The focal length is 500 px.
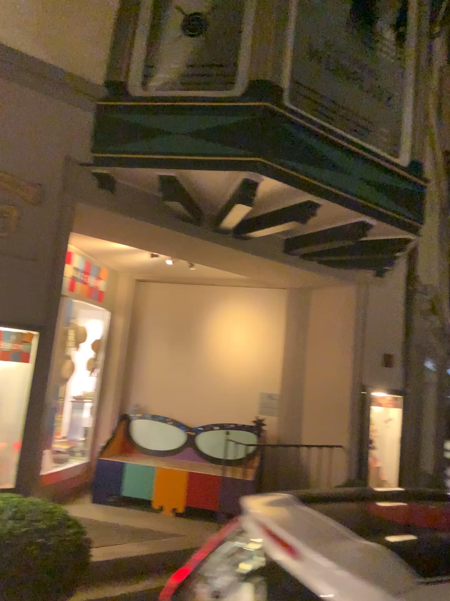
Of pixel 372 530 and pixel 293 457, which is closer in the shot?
pixel 372 530

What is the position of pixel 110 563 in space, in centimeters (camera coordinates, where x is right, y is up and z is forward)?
(-85, -201, 373)

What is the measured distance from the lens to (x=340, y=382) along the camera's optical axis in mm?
4922

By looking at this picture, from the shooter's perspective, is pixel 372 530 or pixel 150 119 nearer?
pixel 372 530

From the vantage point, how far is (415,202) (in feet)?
13.3

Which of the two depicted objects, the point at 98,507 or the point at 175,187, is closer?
the point at 175,187

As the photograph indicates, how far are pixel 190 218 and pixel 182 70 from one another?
1.05 metres

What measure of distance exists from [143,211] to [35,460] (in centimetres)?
181

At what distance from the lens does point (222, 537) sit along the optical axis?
1609mm

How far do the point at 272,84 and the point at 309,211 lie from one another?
3.01ft

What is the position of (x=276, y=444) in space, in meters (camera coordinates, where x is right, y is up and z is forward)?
(0.51, -1.46, 4.88)

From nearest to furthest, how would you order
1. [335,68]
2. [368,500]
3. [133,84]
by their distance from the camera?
[368,500], [133,84], [335,68]

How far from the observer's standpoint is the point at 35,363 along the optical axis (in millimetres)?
3064

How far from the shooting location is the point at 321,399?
498 cm

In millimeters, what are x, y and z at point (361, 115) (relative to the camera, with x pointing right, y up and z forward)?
(1159, 1513, 4223)

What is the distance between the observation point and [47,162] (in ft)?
10.6

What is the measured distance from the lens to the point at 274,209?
3.62 m

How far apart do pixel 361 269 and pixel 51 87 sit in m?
3.05

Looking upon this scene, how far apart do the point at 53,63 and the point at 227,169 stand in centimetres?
134

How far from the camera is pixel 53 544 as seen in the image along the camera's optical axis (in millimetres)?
2373

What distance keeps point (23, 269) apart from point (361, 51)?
307cm

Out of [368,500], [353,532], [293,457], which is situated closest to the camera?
[353,532]

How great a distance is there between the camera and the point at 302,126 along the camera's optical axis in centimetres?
342
